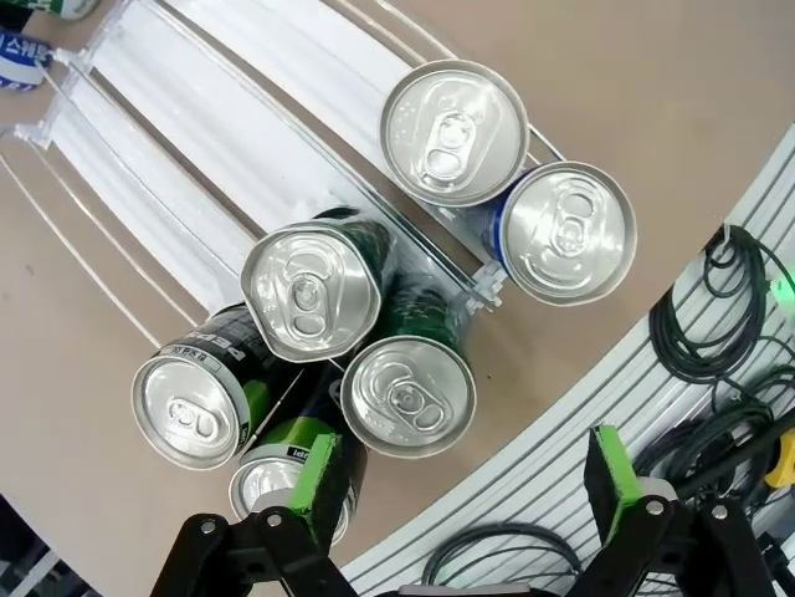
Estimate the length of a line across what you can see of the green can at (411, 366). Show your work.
True size ≈ 4.6 cm
Edge pixels: (369, 344), (475, 402)
Size in pixels = √((475 - 369)² + (402 - 344)²) = 121 px
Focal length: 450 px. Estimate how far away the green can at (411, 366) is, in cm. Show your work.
Distance = focal length × true size / size in pixels = 450 × 4.6 / 121 = 17.1 cm
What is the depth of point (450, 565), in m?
0.53
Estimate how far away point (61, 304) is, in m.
0.32
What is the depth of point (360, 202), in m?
0.28
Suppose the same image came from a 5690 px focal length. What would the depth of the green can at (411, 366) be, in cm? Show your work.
Distance = focal length × true size / size in pixels = 5690 × 4.6 / 121 = 216.3 cm
